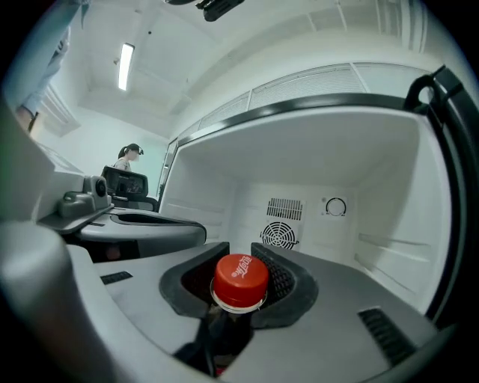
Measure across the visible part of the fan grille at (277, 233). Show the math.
Physical size ≈ 8.1 cm
Opposite edges: (263, 230), (295, 237)
Apparent size = √((295 - 263)² + (237 - 230)²) = 33 px
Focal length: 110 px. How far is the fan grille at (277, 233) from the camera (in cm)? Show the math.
Depth = focal length · physical size / apparent size = 110 · 8.1 / 33 = 27.0 cm
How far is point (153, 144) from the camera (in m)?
2.845
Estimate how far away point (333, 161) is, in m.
0.132
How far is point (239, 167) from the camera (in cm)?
24.7
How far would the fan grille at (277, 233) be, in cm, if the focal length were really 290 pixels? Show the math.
Depth = focal length · physical size / apparent size = 290 · 8.1 / 33 = 71.2 cm
